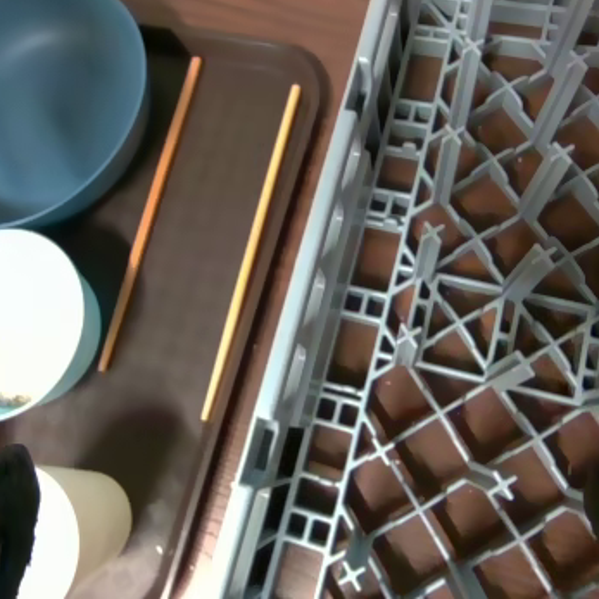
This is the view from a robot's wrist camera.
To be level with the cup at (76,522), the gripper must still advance 125mm.
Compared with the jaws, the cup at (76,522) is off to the left.
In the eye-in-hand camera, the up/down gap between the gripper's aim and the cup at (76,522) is 145mm down.
